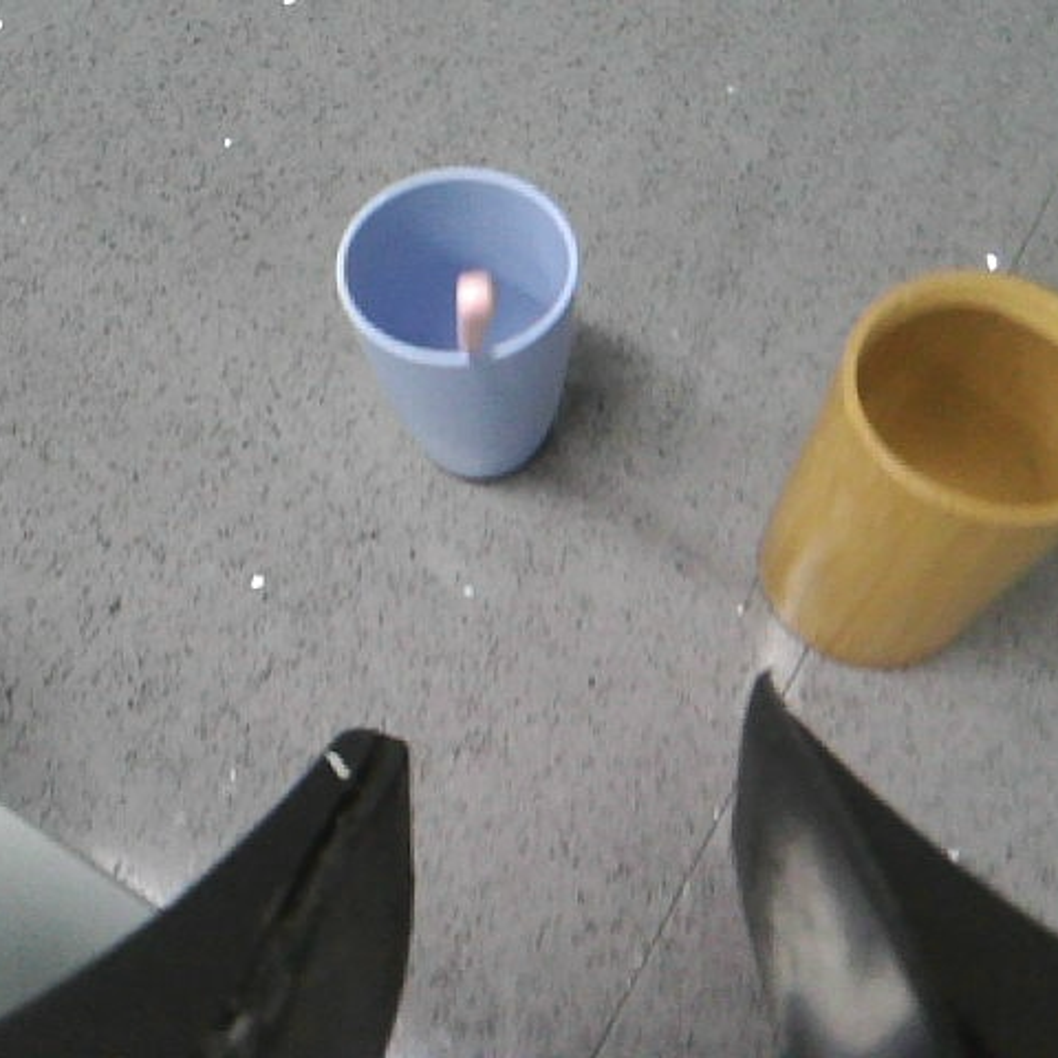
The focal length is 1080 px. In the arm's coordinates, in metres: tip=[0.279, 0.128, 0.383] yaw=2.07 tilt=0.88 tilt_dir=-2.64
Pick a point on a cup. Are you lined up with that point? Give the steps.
Cup: at (981, 419)
Where the gripper would land if lowered straight down: (584, 1024)
Error right in the image: about 0.135 m
Error up in the image: about 0.171 m
Image right, in the arm's axes = (cos(yaw), sin(yaw)) = (cos(2.07), sin(2.07)) = (-0.479, 0.878)
Image up, in the arm's axes = (-sin(yaw), cos(yaw)) = (-0.878, -0.479)
Move = error right * image right + error up * image up = 0.135 * (-0.479, 0.878) + 0.171 * (-0.878, -0.479) = (-0.215, 0.037) m
Target = tip + move = (0.279, 0.128) + (-0.215, 0.037) = (0.064, 0.165) m
Length of the move = sqrt((-0.215)^2 + 0.037^2) = 0.218 m
Lined up (within 0.02 m)? 0.218 >= 0.02, so no
